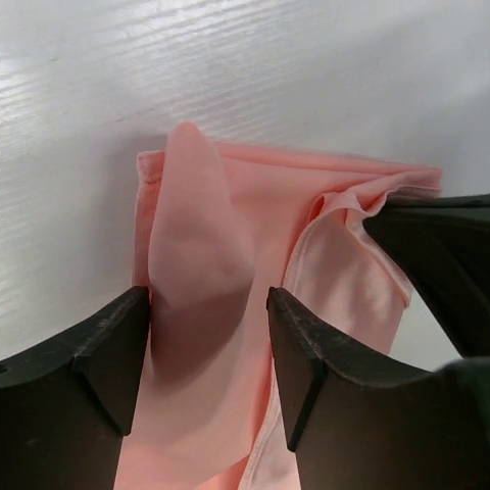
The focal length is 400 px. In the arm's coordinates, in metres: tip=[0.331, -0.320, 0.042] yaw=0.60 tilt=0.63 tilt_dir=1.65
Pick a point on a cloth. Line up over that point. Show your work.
Cloth: pixel (236, 219)
Going straight down, the gripper lands at: (198, 279)
Error right in the image: about 0.020 m
Error up in the image: about 0.020 m
Image right, in the arm's axes = (cos(yaw), sin(yaw)) = (cos(0.60), sin(0.60)) = (0.825, 0.565)
Image up, in the arm's axes = (-sin(yaw), cos(yaw)) = (-0.565, 0.825)
Move = error right * image right + error up * image up = 0.020 * (0.825, 0.565) + 0.020 * (-0.565, 0.825) = (0.005, 0.028) m
Goal = tip + move = (0.331, -0.320) + (0.005, 0.028) = (0.336, -0.292) m
Distance to move = sqrt(0.005^2 + 0.028^2) = 0.028 m
Lined up before the move (within 0.02 m)? 0.028 >= 0.02, so no
